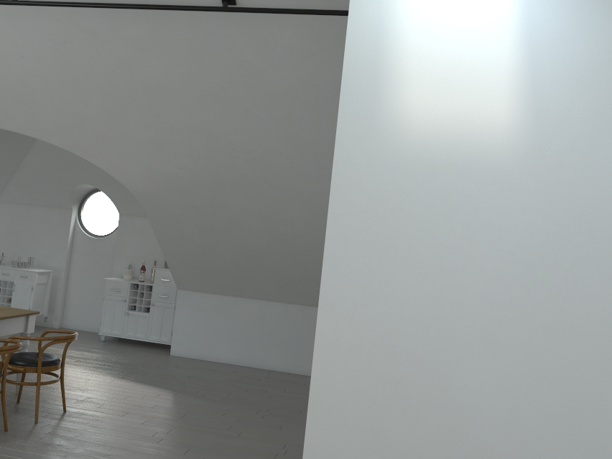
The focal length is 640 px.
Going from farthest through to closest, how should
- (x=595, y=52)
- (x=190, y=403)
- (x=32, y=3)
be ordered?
(x=190, y=403), (x=32, y=3), (x=595, y=52)

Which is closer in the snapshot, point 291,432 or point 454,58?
point 454,58

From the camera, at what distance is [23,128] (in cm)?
679

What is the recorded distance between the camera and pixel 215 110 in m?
6.03

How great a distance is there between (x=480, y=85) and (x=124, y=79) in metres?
3.79

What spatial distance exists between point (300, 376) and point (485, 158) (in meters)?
5.75

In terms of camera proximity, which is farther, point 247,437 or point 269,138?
point 269,138

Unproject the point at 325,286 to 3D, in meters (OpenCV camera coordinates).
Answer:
(0.10, 0.30, 3.39)

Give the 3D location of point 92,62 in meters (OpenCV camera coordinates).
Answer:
(-2.00, -1.56, 5.84)

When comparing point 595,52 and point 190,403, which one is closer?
point 595,52

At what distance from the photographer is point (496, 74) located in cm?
327

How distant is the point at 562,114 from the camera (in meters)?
3.21

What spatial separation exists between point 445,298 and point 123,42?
3862 mm

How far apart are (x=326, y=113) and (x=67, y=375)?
13.5 ft

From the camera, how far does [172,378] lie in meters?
7.51

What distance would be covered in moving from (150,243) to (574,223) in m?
7.54

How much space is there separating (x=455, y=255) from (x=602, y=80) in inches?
44.8

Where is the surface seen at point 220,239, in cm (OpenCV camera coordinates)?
(-103, 12, 772)

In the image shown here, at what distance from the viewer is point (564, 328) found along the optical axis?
317 cm

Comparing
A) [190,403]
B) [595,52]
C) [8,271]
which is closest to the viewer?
[595,52]

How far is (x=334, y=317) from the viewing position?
3.37 m

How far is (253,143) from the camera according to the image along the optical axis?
248 inches

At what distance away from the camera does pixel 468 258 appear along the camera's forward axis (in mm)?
3263
